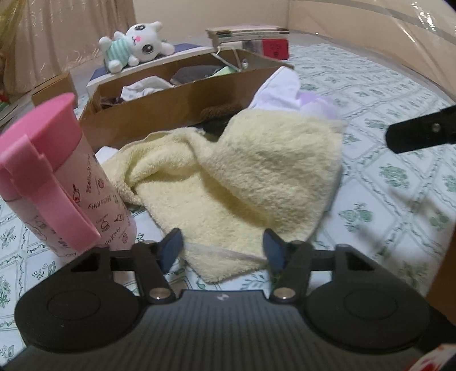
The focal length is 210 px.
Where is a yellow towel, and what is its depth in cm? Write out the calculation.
Location: (270, 173)
Edge pixels: (218, 140), (260, 267)
Size in the image = sqrt((260 - 218)^2 + (267 - 140)^2) = 134 px
Actual size ≈ 10.0 cm
Distance = focal length * actual size / size in the image = 210 * 10.0 / 134 = 15.7 cm
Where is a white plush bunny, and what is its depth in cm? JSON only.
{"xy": [141, 44], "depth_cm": 42.7}
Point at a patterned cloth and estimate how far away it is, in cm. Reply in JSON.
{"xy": [393, 209], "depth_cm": 17.0}
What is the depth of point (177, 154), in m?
0.20
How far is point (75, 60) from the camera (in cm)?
138.9
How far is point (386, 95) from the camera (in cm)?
38.8
